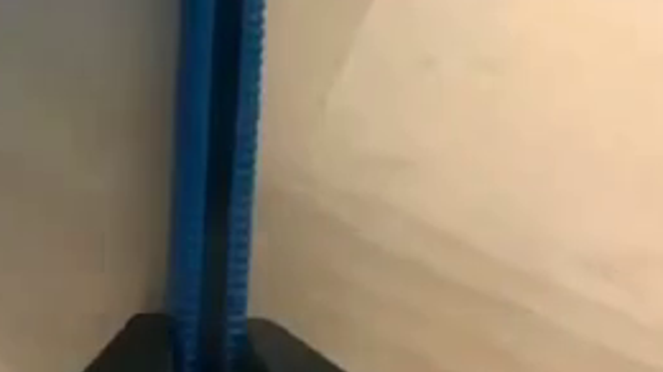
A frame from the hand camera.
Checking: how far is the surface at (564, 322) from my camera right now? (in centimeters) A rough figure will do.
I'd say 12 centimeters.
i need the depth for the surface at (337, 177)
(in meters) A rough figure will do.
The camera is 0.11 meters from the surface at (337, 177).
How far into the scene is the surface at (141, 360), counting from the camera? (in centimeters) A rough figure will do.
Maybe 9 centimeters.
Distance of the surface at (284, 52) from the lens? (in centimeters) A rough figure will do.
10 centimeters, roughly.
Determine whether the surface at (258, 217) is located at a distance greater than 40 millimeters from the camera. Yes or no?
yes
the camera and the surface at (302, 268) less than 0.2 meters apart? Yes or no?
yes
